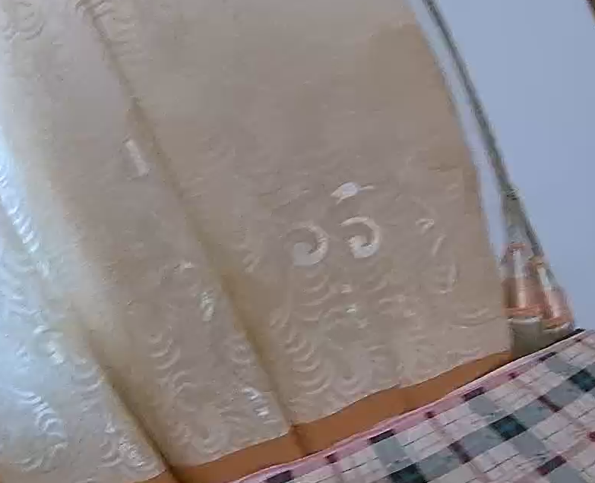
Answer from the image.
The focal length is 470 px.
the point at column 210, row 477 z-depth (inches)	12.7
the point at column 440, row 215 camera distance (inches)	13.2
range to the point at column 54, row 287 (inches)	11.4
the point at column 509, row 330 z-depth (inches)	14.6
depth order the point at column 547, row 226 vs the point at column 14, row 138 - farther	point at column 547, row 226
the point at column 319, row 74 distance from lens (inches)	11.8
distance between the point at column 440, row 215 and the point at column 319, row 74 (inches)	5.1
